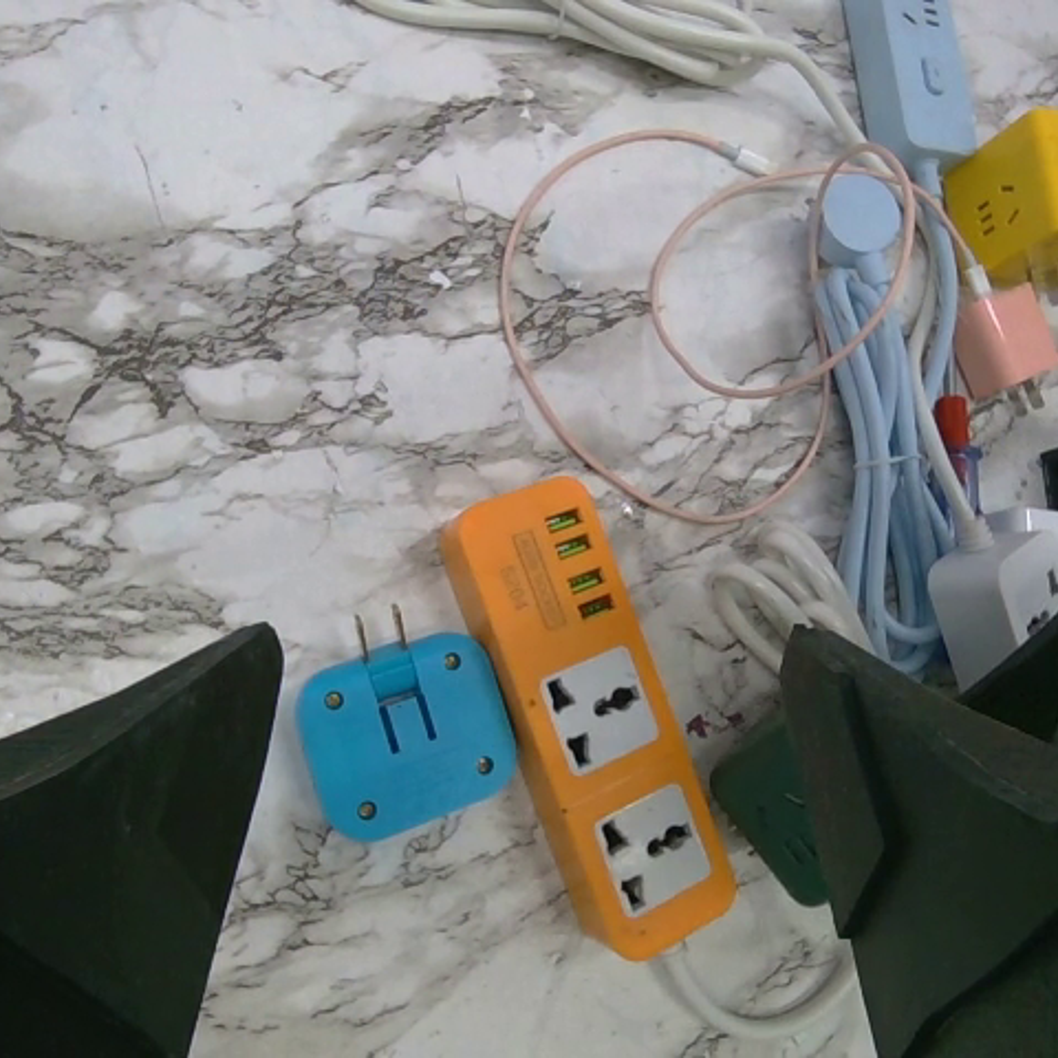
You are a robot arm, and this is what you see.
Which direction, left or right in the image, do you nudge the orange socket block seen at (541, 594) to move it farther from the dark green plug seen at (757, 783)? left
Which half of the photo would you search to find the dark green plug seen at (757, 783), right or left? right
